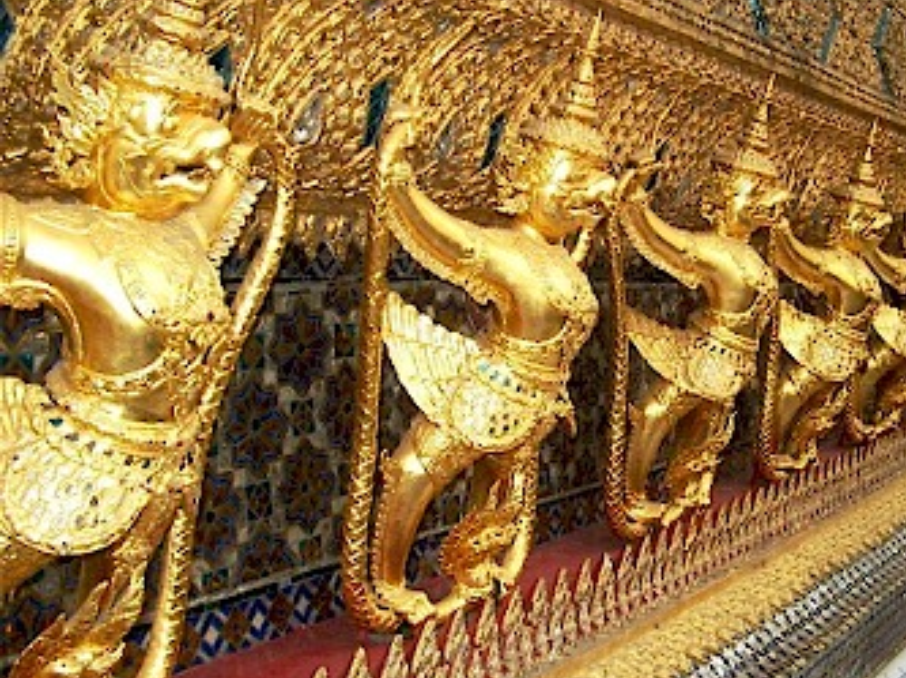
Any idea how far the surface at (36, 254) is from the gold mythical figure at (474, 371)? Use meters. 0.60 metres or so.
Any idea how far the surface at (88, 1) is from the surface at (276, 319)? Use meters. 0.64 metres or so.
The surface at (88, 1) nearer to the lens than the surface at (540, 61)? Yes
Need depth of the gold mythical figure at (474, 371) from the camera. Use meters. Maybe 2.38 metres.
Tell me how far into the scene the surface at (36, 254) sits, measured from the camera. Use meters. Roughly 1.91 metres.
What's the range from the camera to the surface at (276, 319)? Use meters. 2.60 metres, roughly.
